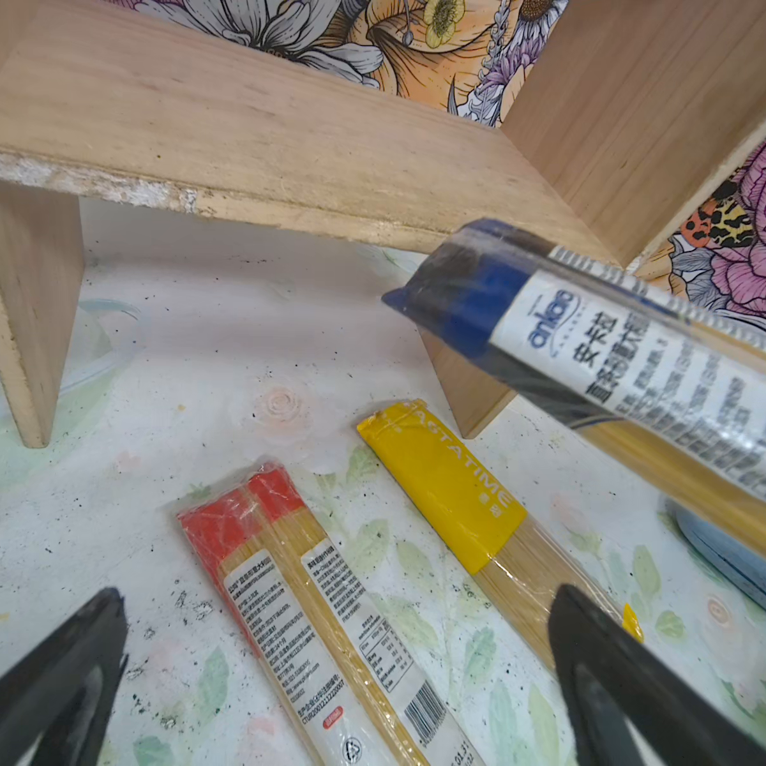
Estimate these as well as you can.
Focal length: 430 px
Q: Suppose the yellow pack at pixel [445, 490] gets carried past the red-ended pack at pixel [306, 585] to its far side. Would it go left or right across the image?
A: Left.
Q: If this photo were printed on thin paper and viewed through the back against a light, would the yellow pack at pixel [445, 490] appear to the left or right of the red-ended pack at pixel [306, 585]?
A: Left.
